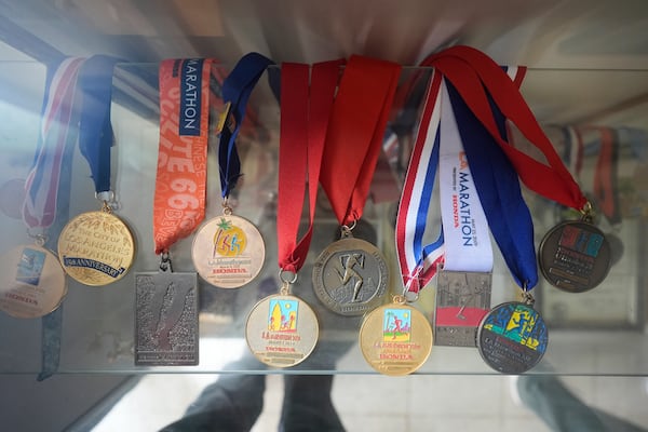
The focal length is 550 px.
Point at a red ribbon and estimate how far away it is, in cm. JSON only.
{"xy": [300, 151], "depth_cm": 49.6}
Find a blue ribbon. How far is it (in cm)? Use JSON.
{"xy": [498, 190], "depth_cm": 50.2}
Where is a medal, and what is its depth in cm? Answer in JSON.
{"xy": [174, 218], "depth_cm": 50.1}
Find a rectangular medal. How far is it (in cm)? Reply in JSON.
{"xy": [166, 319], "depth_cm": 50.1}
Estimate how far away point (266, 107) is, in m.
0.55
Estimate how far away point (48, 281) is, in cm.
50.6
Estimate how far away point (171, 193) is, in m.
0.50
